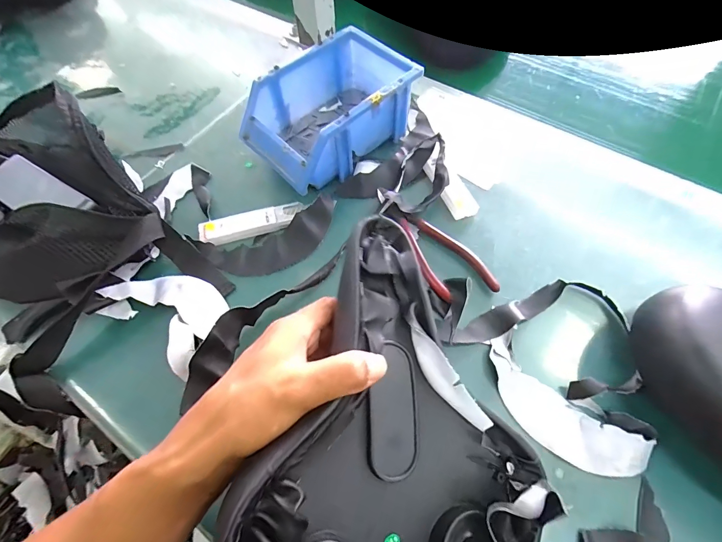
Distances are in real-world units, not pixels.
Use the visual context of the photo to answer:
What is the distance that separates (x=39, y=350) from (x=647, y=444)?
1.586 feet

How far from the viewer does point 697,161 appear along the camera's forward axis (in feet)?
2.656

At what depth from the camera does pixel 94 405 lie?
310 mm

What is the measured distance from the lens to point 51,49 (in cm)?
56.8

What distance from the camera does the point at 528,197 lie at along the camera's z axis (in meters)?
0.400

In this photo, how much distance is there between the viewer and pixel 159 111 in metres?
0.483

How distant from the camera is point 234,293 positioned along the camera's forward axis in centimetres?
35.1

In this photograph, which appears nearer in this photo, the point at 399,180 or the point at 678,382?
the point at 678,382

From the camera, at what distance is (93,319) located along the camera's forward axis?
334 mm

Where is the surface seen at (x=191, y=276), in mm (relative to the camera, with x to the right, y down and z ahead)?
(-169, 6, 362)

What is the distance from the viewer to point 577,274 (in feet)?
1.154

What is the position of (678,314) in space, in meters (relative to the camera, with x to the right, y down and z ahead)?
(0.238, 0.032, 0.272)

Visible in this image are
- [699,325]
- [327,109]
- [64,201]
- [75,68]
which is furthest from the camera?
[75,68]

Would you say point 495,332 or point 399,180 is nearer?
point 495,332

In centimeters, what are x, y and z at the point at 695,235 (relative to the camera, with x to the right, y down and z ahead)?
(34.0, -3.6, 36.9)

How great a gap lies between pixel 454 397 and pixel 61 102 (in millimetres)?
420

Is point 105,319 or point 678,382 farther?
point 105,319

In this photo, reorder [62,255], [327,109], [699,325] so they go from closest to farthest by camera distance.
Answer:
[699,325]
[62,255]
[327,109]

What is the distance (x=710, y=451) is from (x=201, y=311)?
40.8 cm

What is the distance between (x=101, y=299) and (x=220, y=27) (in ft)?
1.582

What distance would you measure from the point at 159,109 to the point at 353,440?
1.628 ft

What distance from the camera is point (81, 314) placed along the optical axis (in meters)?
0.324

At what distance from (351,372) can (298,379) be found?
0.088 feet
